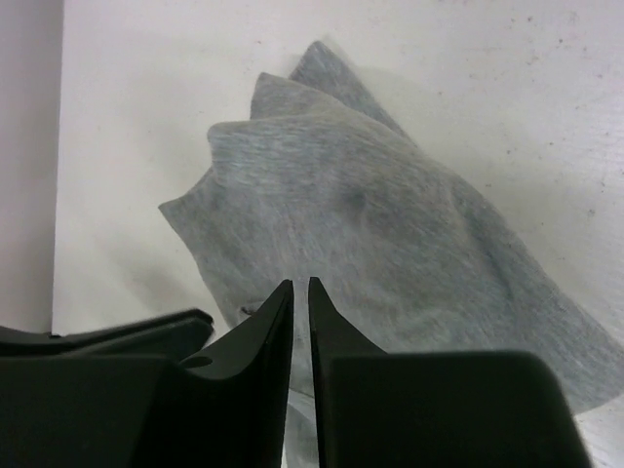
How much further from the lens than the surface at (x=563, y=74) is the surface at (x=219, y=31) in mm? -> Roughly 120 mm farther from the camera.
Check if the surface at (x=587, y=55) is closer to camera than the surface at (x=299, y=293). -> Yes.
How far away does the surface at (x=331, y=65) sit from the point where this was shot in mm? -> I'd say 220 mm.
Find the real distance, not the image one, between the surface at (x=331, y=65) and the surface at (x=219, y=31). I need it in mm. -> Roughly 108 mm.
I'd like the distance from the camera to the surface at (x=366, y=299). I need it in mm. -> Somewhere near 195 mm.
